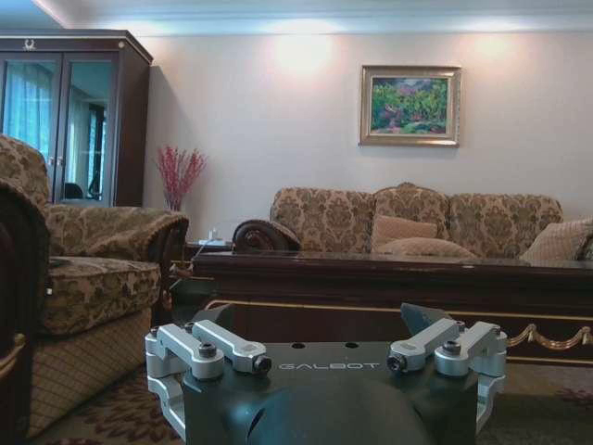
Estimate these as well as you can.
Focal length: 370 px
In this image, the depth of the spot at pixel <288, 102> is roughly 3.04m.
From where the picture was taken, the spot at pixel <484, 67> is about 2.93m away.
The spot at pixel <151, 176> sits 3.09m from the camera.
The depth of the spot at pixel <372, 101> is 2.98m.
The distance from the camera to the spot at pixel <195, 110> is 3.10m.
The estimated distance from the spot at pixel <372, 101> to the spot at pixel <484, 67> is 0.94m.
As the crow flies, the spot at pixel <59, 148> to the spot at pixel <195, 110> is 1.08m.
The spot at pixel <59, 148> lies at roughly 2.73m from the camera.
